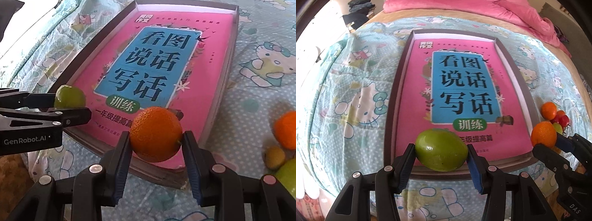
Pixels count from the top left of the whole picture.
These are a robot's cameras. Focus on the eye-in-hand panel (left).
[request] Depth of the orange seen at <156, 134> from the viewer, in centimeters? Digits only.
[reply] 10.4
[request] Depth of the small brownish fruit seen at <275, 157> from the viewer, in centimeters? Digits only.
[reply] 13.2
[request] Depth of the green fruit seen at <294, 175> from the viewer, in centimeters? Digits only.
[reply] 10.5
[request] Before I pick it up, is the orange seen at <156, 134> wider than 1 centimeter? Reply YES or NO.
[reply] YES
